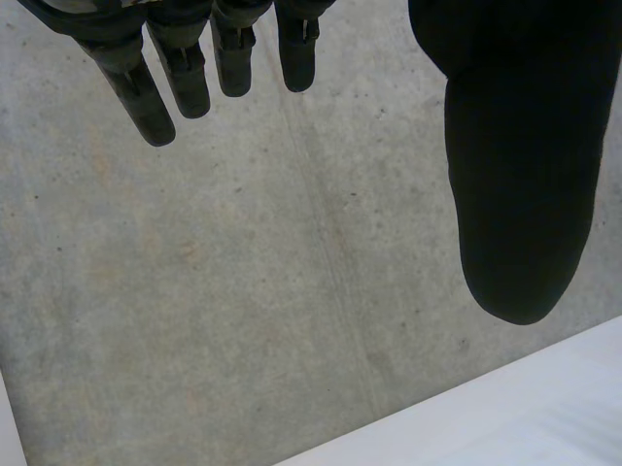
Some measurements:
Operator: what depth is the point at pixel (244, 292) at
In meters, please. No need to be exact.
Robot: around 0.68 meters
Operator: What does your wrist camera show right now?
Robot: My black robotic fingers and thumb reach in from the top of the view over a speckled grey surface, with white areas along the bottom right and in the bottom left corner.
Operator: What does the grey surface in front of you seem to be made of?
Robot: It seems to be made of concrete.
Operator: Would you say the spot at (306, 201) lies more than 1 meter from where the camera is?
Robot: no
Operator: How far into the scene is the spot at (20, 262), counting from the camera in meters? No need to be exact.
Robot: around 0.61 meters
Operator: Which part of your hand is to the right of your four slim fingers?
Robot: My thick black thumb is to the right of them.
